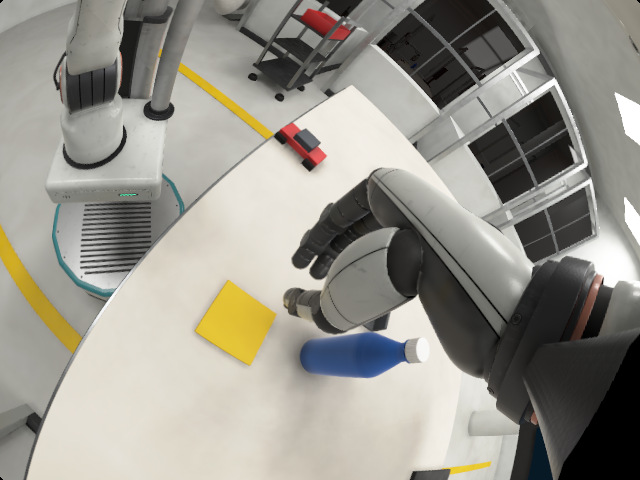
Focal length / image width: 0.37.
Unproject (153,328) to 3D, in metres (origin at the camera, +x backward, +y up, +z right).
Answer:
(-0.262, -0.123, -0.231)

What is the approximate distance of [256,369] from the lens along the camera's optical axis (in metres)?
0.33

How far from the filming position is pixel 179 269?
31.8cm

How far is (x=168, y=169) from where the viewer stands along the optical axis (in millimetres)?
1189

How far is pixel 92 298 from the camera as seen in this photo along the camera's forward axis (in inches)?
28.31

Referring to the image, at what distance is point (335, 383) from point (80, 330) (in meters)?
1.13

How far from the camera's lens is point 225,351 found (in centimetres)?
30.8

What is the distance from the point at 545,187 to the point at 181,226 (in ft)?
13.13

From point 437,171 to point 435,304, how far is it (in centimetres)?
346.8

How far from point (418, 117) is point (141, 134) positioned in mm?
3023

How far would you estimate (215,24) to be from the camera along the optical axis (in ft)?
6.88

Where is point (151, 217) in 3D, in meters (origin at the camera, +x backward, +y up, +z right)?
(-0.820, 0.093, -0.697)

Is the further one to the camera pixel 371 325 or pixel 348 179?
pixel 348 179

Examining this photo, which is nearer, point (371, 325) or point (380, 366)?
point (380, 366)

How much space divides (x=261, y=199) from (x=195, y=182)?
1.06 metres

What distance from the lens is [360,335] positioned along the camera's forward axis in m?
0.30

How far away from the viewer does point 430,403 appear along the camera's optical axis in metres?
0.52

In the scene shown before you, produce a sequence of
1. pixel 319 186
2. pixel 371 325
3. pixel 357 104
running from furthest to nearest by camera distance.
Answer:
pixel 357 104 → pixel 319 186 → pixel 371 325

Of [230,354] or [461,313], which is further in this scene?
[230,354]

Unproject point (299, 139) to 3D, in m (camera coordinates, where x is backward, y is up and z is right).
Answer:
(-0.544, 0.243, -0.050)

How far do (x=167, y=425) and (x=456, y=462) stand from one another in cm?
324.6

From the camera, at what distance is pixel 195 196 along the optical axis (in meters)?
1.25

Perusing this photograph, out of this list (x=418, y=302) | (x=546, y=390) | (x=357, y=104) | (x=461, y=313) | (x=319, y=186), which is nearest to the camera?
(x=546, y=390)
